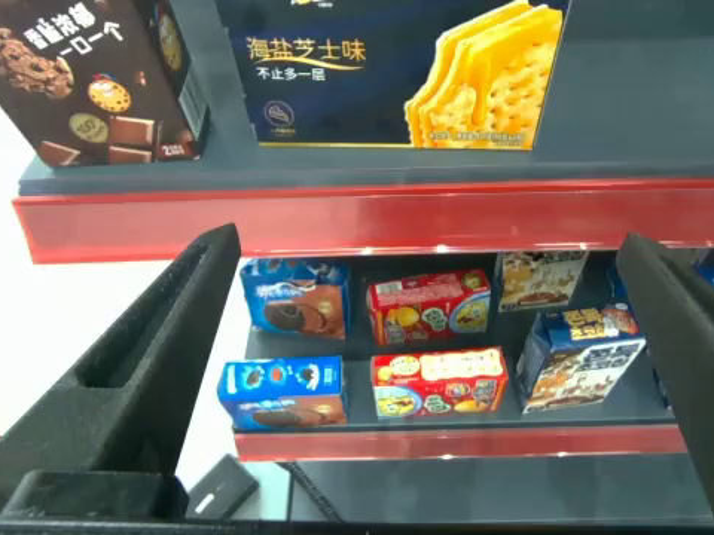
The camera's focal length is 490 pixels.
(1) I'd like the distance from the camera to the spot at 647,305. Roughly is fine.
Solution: roughly 11 centimetres
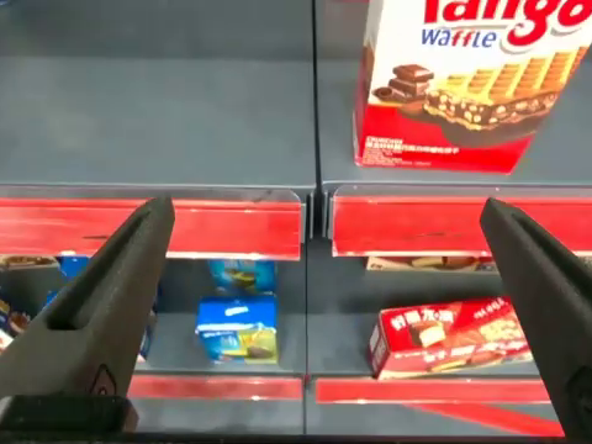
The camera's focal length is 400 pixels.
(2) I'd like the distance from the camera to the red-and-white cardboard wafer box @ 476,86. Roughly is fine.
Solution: roughly 20 centimetres
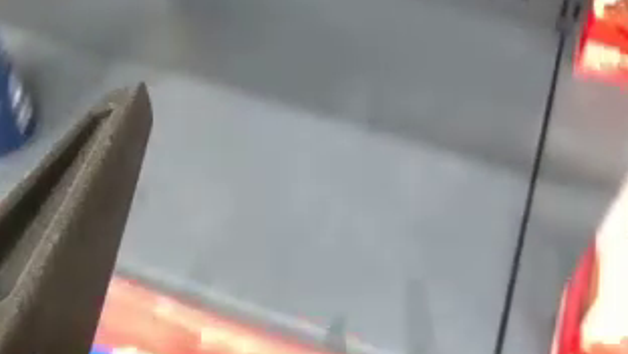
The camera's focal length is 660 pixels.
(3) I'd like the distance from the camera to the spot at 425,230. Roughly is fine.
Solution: roughly 37 centimetres
